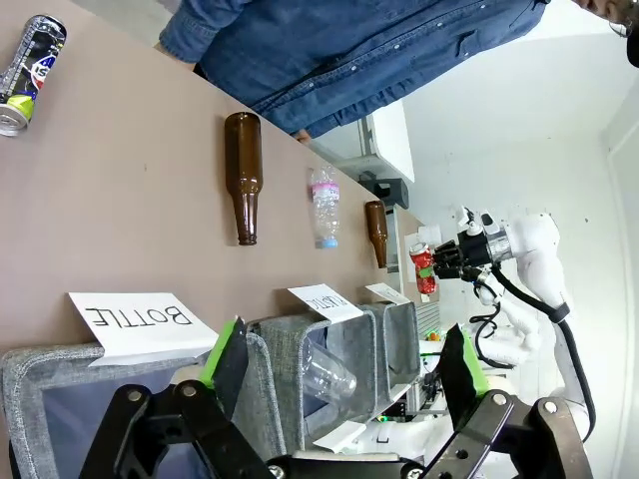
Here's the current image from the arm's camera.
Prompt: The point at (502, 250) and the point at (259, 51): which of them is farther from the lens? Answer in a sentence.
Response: In terms of distance to the camera, between the point at (502, 250) and the point at (259, 51) the larger belongs to the point at (502, 250).

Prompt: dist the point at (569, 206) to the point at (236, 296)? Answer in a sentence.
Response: The segment joining the point at (569, 206) and the point at (236, 296) has a length of 381.7 centimeters.

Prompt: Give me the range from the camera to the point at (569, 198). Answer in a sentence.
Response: In this image, the depth of the point at (569, 198) is roughly 313.3 centimeters.

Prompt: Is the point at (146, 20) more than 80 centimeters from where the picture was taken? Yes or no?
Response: yes

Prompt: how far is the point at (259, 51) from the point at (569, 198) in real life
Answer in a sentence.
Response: The point at (569, 198) and the point at (259, 51) are 374.0 centimeters apart.

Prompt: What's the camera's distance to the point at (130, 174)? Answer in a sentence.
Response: The distance between the lens and the point at (130, 174) is 36.9 centimeters.

